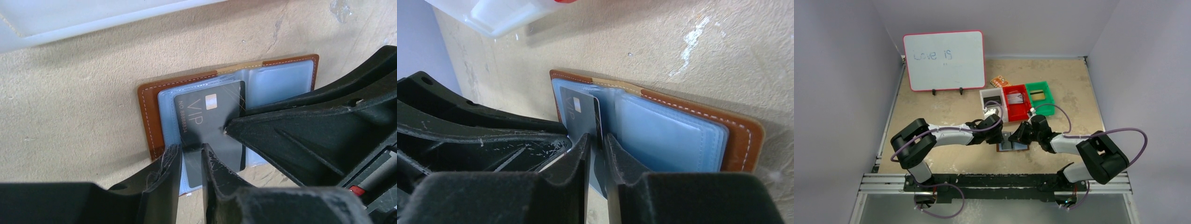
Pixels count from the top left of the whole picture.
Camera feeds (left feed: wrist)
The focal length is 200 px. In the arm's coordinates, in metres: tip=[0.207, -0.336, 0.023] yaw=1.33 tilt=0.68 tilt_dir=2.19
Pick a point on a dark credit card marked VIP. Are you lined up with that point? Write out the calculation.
Dark credit card marked VIP: at (211, 114)
Going straight down, the gripper lands at: (187, 144)
Error right in the picture ≈ 0.019 m
Error up in the picture ≈ 0.021 m
Picture right, in the arm's axes = (cos(yaw), sin(yaw)) = (cos(1.33), sin(1.33)) = (0.238, 0.971)
Picture up, in the arm's axes = (-sin(yaw), cos(yaw)) = (-0.971, 0.238)
Move = error right · picture right + error up · picture up = 0.019 · (0.238, 0.971) + 0.021 · (-0.971, 0.238) = (-0.016, 0.023) m
Goal = tip + move = (0.207, -0.336) + (-0.016, 0.023) = (0.191, -0.313) m
Distance to move = √((-0.016)² + 0.023²) = 0.028 m
Lined up (within 0.02 m)? 0.028 ≥ 0.02, so no
